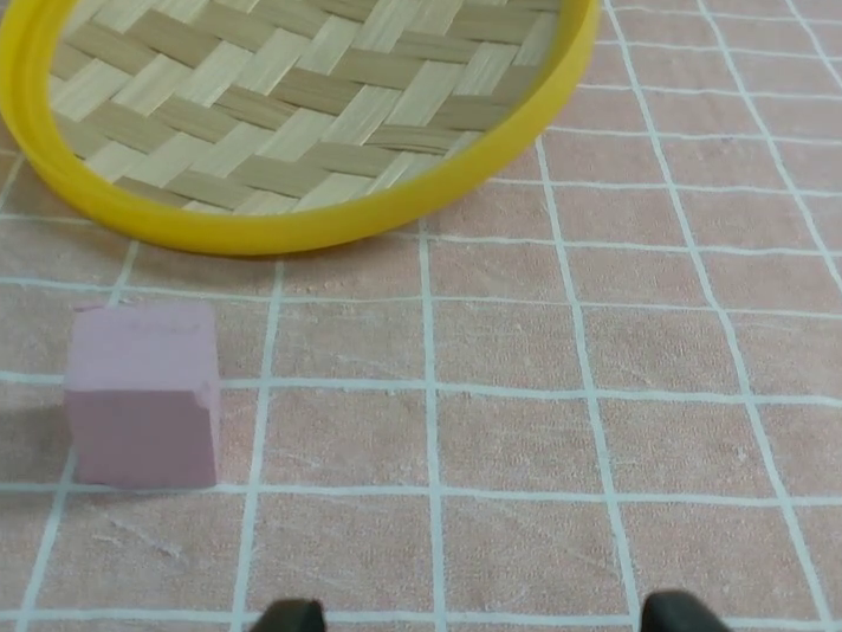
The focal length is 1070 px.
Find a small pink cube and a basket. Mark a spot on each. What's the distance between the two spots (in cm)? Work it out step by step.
Small pink cube: pixel (144, 371), depth ≈ 26.4 cm
Basket: pixel (265, 98), depth ≈ 40.6 cm
Gap across the image ≈ 10.7 cm
Depth gap = 40.6 - 26.4 = 14.2 cm
Distance = sqrt(gap across the image^2 + depth gap^2) = sqrt(10.7^2 + 14.2^2) = 17.8 cm
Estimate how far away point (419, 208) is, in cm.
34.6
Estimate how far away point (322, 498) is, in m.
0.28
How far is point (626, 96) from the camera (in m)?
0.46
